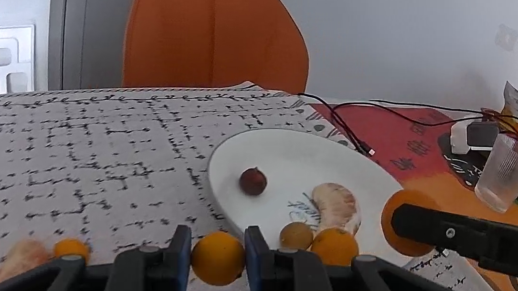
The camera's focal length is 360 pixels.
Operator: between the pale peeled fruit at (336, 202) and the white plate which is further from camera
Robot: The white plate.
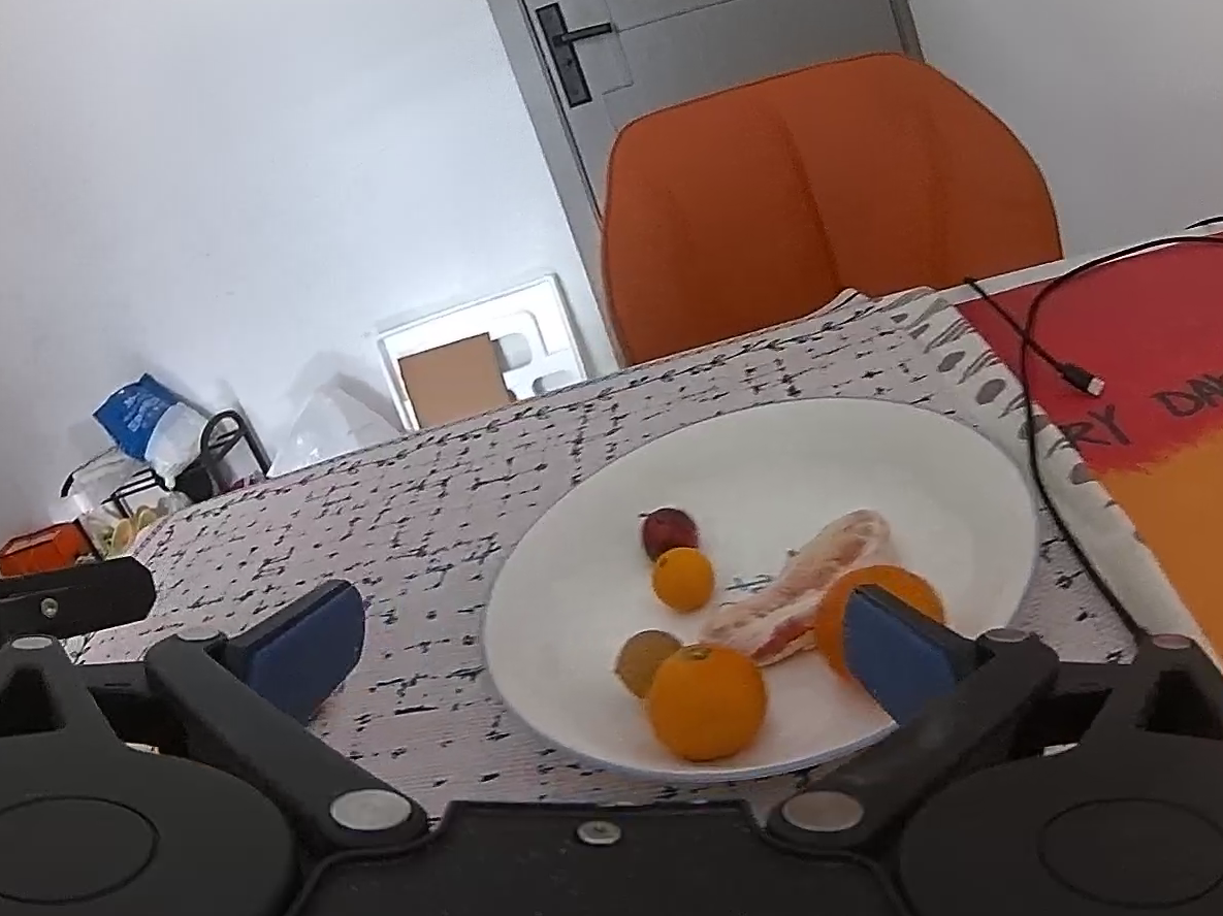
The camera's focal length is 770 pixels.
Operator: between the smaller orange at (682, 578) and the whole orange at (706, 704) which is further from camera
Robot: The smaller orange.
